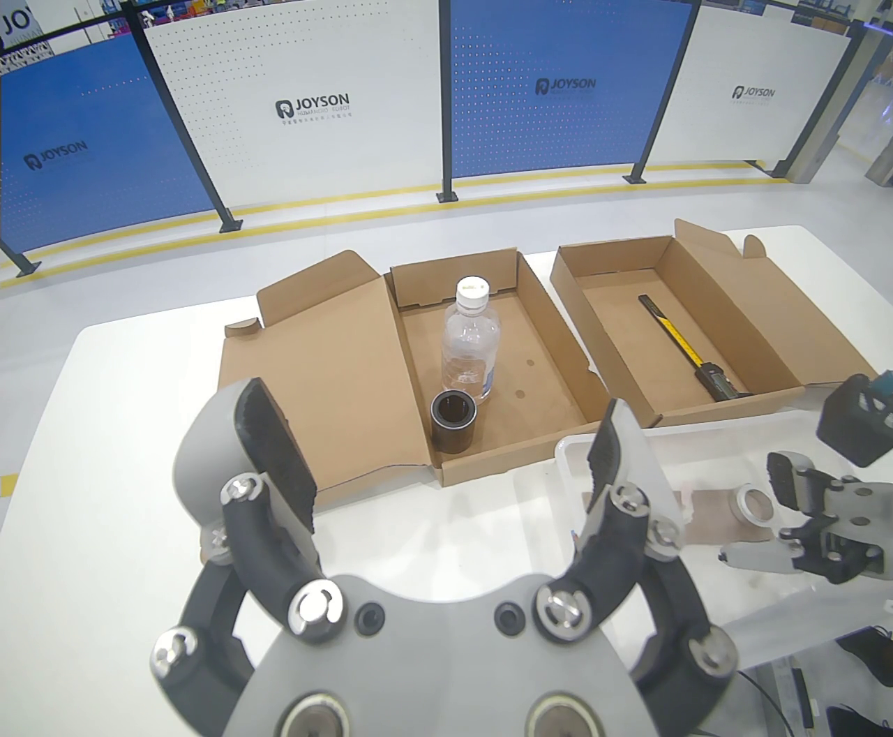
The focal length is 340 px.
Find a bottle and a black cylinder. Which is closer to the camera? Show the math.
Bottle: at (469, 344), depth ≈ 34.0 cm
Black cylinder: at (454, 410), depth ≈ 38.3 cm
Depths: 34.0 < 38.3
Closer to the camera: bottle
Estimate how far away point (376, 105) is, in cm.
186.1
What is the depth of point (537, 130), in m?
2.125
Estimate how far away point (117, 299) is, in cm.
184.4
